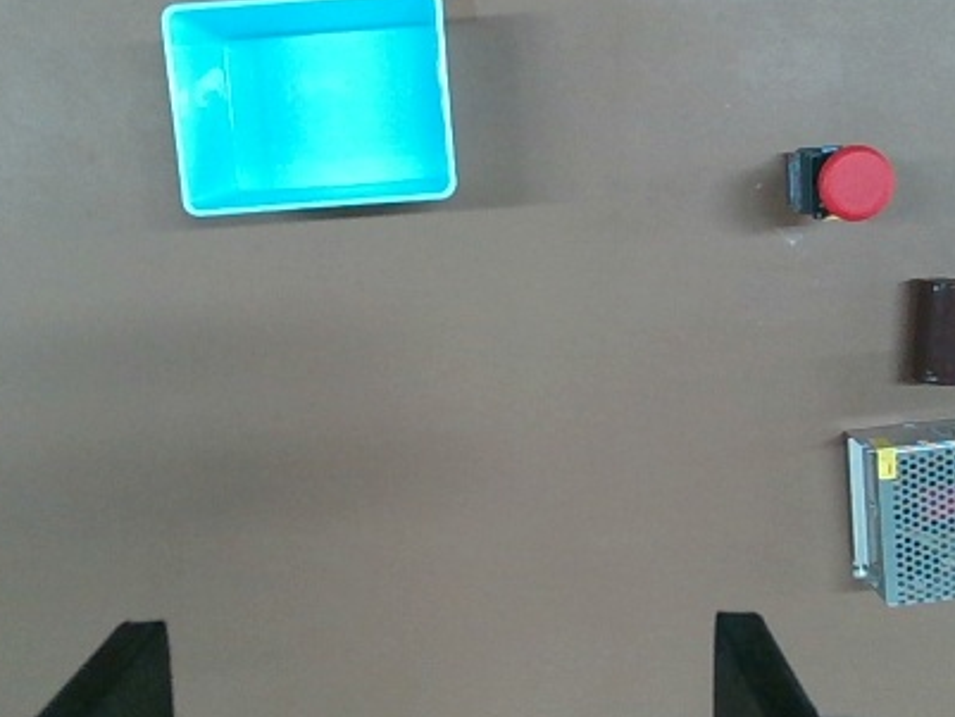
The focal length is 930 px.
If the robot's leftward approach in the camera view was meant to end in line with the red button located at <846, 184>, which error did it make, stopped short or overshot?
overshot
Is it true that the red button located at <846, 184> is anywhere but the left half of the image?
yes
